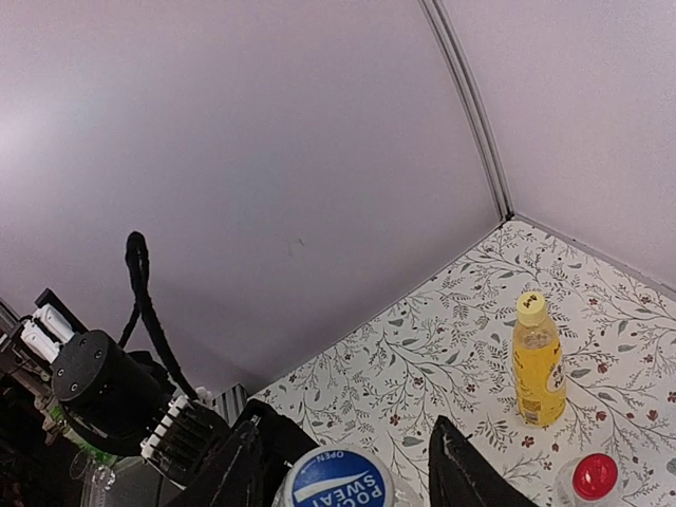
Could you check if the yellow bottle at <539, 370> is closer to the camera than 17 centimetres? No
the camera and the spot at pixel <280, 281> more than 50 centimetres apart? Yes
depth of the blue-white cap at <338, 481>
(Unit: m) About 0.082 metres.
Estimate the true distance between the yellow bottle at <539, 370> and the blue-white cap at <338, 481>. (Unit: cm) I'd say 32.3 centimetres.
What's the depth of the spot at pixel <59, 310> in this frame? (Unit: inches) Close to 14.9 inches.
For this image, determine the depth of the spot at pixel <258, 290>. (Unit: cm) The camera is 68.4 centimetres from the spot at pixel <258, 290>.
